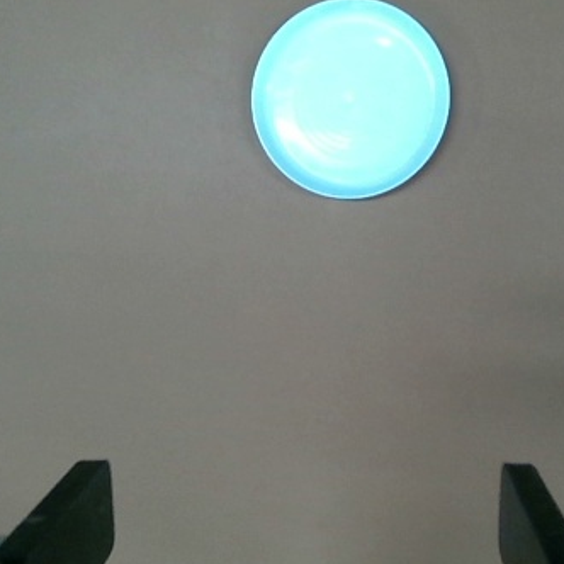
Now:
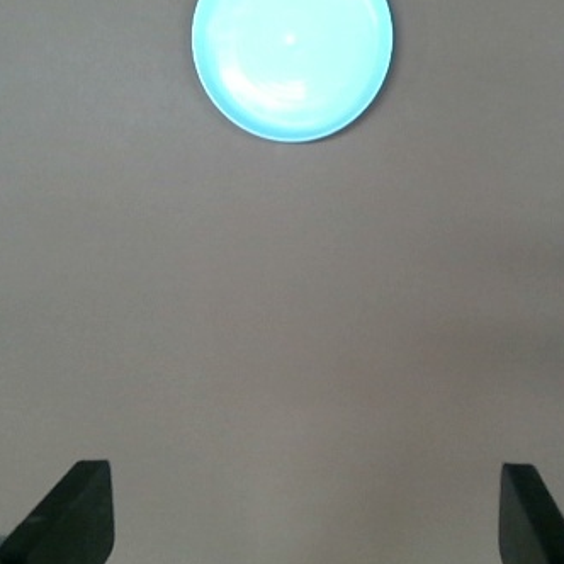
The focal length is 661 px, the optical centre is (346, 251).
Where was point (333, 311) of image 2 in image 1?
[380, 369]
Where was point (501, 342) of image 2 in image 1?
[551, 408]
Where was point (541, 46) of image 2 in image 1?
out of view
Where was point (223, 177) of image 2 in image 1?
[275, 231]
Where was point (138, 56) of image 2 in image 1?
[198, 111]
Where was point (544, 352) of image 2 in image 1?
out of view
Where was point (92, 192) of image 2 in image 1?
[146, 242]
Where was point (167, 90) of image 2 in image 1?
[224, 145]
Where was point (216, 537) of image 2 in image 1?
out of view
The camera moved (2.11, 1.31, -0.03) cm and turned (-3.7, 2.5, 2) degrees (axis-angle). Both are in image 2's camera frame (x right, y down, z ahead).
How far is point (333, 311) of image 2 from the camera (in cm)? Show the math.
In image 1: (380, 369)
Lens distortion: small
Without the rotation = (380, 369) rotated by (3.7, -2.5, -2) degrees = (354, 325)
Parallax in x = 354 - 333 = 21 px
Pixels from centre = 354 - 346 = 8 px
Depth = (focal length * move right - pixels from centre * move ahead) / parallax = (661 * 2.11 - 8 * (-0.03)) / 21 = (1394.71 - (-0.24)) / 21 = 1394.95 / 21 = 66.4 cm
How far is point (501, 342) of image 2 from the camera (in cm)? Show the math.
In image 1: (551, 408)
Lens distortion: small
Without the rotation = (551, 408) rotated by (3.7, -2.5, -2) degrees = (522, 355)
Parallax in x = 522 - 501 = 21 px
Pixels from centre = 522 - 346 = 176 px
Depth = (focal length * move right - pixels from centre * move ahead) / parallax = (661 * 2.11 - 176 * (-0.03)) / 21 = (1394.71 - (-5.28)) / 21 = 1399.99 / 21 = 66.7 cm
